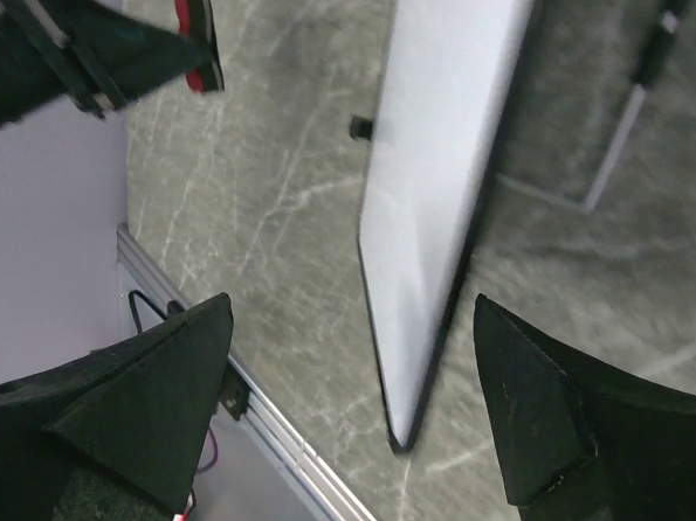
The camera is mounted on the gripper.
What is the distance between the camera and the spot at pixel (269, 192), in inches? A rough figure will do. The spot at pixel (269, 192) lies at roughly 18 inches from the camera.
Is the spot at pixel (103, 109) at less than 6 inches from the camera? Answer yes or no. no
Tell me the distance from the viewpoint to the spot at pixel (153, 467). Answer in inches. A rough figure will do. The distance between the lens and the spot at pixel (153, 467) is 4 inches.
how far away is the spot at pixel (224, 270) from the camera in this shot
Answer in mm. Relative to the camera, the spot at pixel (224, 270) sits at a depth of 563 millimeters.
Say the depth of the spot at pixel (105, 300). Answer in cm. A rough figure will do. The depth of the spot at pixel (105, 300) is 85 centimeters.
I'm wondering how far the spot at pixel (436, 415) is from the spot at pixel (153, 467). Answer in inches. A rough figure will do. The real-world distance between the spot at pixel (153, 467) and the spot at pixel (436, 415) is approximately 12 inches.
